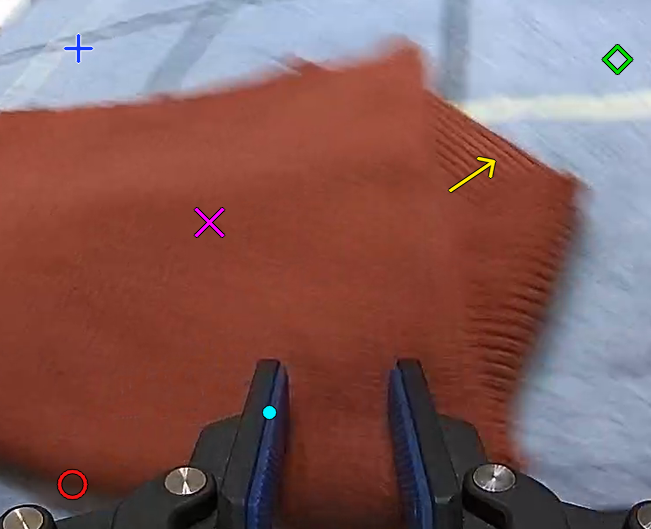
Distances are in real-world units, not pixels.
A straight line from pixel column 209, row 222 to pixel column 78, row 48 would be thirty centimetres long.
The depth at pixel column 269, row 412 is ten centimetres.
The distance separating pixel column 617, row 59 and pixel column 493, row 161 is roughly ten centimetres.
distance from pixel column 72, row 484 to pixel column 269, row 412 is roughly eight centimetres
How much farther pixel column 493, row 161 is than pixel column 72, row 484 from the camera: three centimetres.
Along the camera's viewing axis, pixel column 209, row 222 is eighteen centimetres out.
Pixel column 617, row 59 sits twenty-one centimetres from the camera.
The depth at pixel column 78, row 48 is thirty-eight centimetres.
